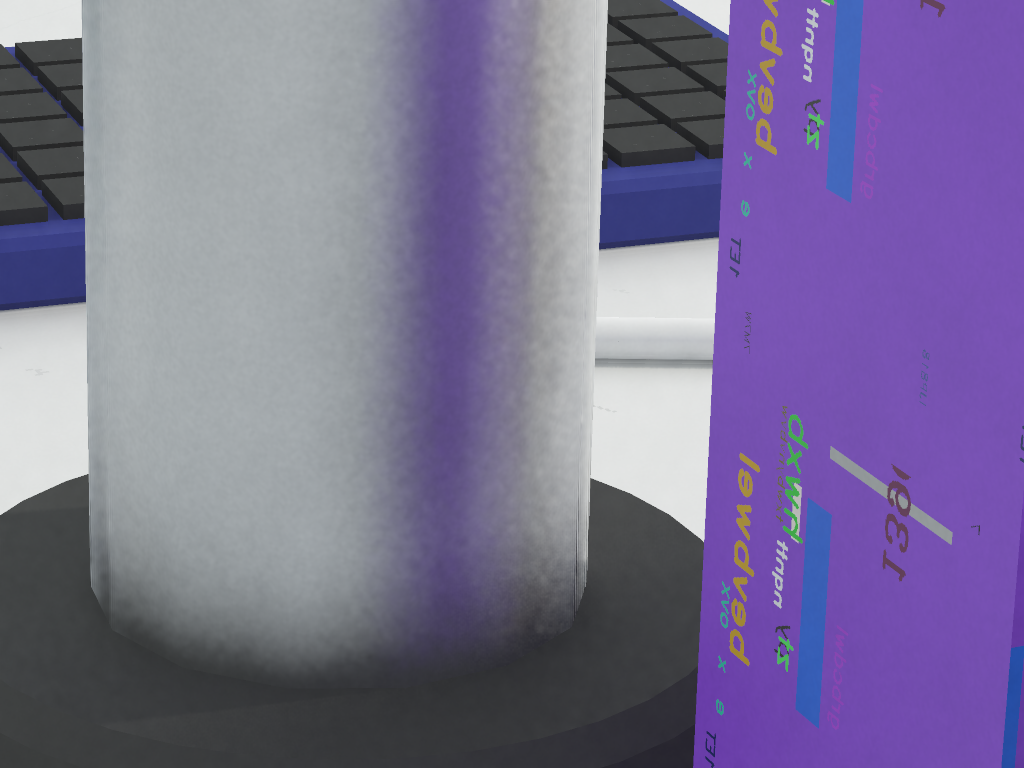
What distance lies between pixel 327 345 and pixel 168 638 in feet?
0.157

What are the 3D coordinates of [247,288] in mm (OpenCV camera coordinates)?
(-32, -12, 451)

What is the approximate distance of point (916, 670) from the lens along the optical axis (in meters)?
0.367

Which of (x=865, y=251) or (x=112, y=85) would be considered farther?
(x=112, y=85)

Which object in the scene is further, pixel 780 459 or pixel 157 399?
pixel 157 399

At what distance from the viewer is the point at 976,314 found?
34.8cm

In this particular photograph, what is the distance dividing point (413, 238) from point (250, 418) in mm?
31

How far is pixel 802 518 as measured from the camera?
15.17 inches

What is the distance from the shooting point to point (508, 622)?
1.553 ft

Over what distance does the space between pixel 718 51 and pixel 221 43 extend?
0.382m

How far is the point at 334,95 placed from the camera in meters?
0.440

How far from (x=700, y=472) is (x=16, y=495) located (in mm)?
115

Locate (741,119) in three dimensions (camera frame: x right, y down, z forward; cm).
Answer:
(2.4, -2.7, 38.6)

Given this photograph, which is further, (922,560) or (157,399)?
(157,399)

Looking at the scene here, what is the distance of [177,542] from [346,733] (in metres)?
0.033

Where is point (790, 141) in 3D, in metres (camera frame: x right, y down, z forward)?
(0.028, -0.024, 0.377)

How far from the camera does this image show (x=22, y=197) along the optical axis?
2.315 feet

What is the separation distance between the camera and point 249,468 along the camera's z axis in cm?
45.9

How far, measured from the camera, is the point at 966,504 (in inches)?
13.96

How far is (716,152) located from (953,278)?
1.313 ft

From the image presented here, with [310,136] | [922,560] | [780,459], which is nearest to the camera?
[922,560]

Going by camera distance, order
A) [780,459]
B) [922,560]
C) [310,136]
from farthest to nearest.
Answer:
[310,136]
[780,459]
[922,560]

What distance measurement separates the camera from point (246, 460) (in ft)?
1.506
